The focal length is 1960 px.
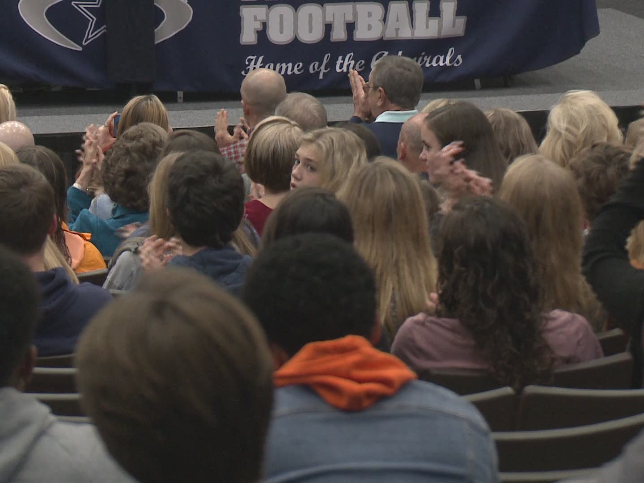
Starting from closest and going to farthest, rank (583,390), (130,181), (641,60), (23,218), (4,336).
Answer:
(4,336) → (583,390) → (23,218) → (130,181) → (641,60)

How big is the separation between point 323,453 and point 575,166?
3.86 metres

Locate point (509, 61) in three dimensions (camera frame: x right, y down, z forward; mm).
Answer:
(1338, -1286, 13967)

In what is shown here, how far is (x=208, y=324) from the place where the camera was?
2030 millimetres

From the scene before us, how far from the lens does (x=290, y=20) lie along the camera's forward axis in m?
13.3

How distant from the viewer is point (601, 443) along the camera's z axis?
12.1 feet

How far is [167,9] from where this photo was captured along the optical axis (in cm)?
1300

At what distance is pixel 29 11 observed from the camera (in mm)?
12702

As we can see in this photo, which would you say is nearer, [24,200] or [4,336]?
[4,336]

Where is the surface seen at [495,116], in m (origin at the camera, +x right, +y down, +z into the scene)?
(0.71, -0.51, 7.96)

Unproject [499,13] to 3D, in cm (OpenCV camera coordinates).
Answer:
(126, -162, 1385)

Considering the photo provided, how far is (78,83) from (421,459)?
10615mm

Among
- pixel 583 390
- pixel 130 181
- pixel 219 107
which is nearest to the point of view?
pixel 583 390

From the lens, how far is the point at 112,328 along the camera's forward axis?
206 cm

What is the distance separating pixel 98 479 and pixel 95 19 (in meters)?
10.3

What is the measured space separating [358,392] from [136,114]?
6653 millimetres

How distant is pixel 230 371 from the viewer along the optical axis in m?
2.03

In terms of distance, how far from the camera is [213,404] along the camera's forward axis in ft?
6.65

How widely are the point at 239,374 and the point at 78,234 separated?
4864mm

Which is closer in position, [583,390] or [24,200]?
[583,390]

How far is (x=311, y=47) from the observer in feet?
44.3

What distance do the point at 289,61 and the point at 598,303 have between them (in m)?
8.25

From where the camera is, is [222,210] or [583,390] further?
[222,210]
